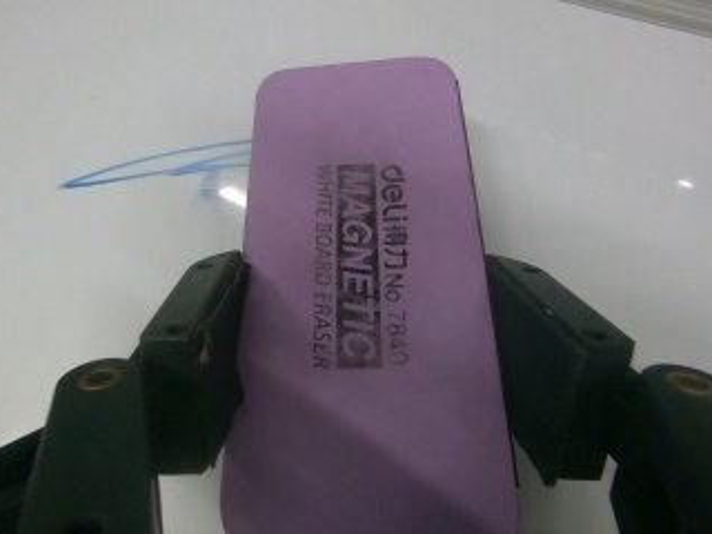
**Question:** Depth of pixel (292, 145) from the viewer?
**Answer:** 99 mm

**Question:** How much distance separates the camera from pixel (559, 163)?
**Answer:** 141 mm

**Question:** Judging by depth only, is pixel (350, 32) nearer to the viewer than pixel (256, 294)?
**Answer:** Nope

